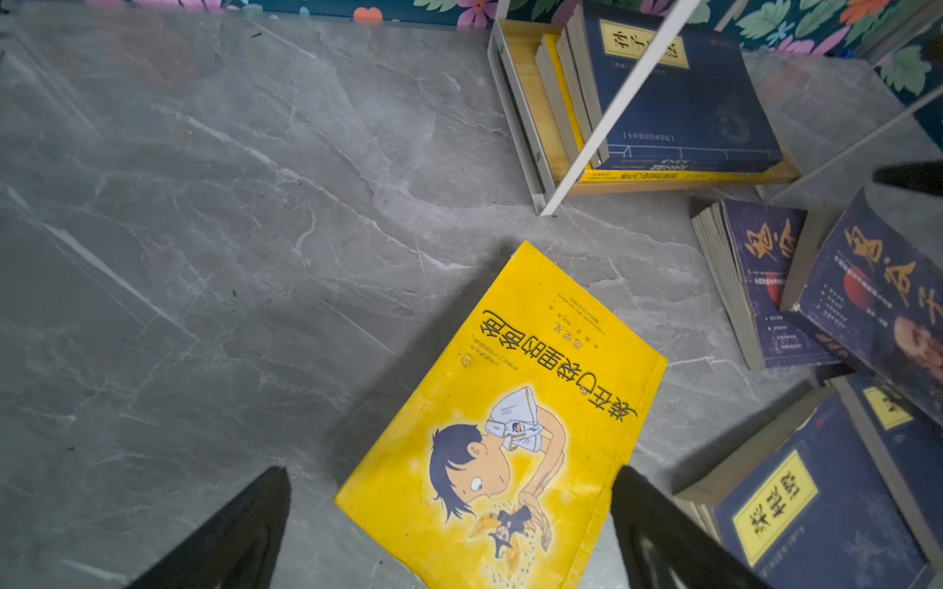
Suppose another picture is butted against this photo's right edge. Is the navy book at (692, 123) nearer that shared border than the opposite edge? Yes.
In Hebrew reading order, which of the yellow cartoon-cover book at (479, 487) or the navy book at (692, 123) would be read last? The yellow cartoon-cover book.
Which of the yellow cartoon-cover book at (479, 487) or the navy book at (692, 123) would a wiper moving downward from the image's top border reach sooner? The navy book.
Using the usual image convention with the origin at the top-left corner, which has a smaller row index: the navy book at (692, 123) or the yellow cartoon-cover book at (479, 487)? The navy book.
